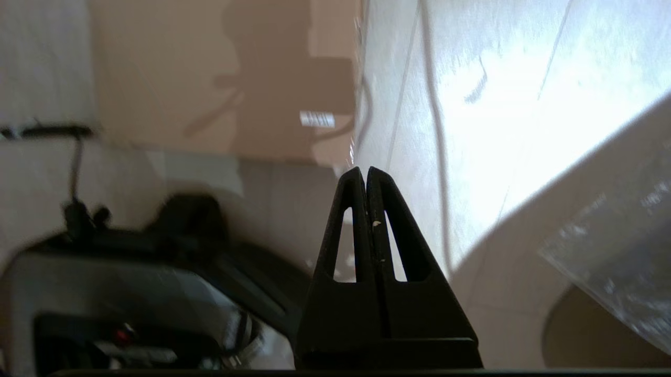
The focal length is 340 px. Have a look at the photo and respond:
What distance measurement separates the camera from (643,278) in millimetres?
557

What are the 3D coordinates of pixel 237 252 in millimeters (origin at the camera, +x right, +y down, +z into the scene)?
(-138, 87, 471)

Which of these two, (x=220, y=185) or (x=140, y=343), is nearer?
(x=140, y=343)

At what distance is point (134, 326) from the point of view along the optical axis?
441 millimetres

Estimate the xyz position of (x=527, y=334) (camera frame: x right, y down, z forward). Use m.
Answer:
(0.362, 0.272, 0.631)

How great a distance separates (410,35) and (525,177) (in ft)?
0.93

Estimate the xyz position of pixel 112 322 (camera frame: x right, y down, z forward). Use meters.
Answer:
(-0.298, 0.177, 0.445)

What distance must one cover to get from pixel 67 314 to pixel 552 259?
2.440 feet

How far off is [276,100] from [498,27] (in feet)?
1.07

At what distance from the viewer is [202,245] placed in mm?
458

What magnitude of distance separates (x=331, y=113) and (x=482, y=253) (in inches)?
14.51

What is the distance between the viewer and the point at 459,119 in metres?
0.52

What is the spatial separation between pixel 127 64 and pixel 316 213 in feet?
1.19

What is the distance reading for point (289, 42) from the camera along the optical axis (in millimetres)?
406

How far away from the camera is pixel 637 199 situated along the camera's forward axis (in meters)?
0.52

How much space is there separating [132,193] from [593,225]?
82.0cm

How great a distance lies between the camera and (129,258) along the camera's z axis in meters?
0.41

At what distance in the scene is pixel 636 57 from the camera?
0.46m

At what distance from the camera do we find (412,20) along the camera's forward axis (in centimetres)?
48.1

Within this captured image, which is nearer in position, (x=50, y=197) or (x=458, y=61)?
(x=458, y=61)
